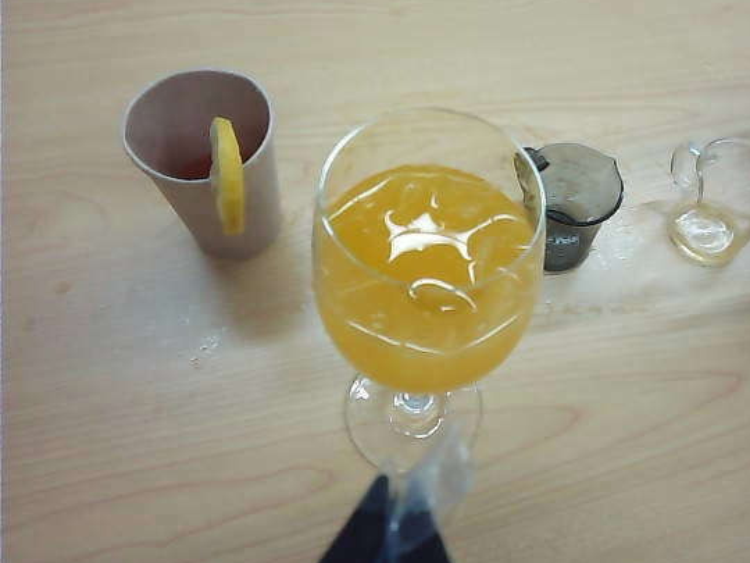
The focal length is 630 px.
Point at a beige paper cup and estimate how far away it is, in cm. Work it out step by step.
Pixel: (168, 121)
Edge pixels: (193, 70), (207, 251)
Size in pixels = √((207 − 193)² + (251 − 70)²) = 182 px
Real size ≈ 10.3 cm
Depth = focal length × real size / size in pixels = 630 × 10.3 / 182 = 35.7 cm
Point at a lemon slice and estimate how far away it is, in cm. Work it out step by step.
Pixel: (227, 171)
Edge pixels: (227, 120), (227, 234)
Size in pixels = 234 − 120 = 114 px
Real size ≈ 5.1 cm
Depth = focal length × real size / size in pixels = 630 × 5.1 / 114 = 28.2 cm
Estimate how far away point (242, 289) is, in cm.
37.2
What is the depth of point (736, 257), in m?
0.414
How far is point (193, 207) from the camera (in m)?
0.324
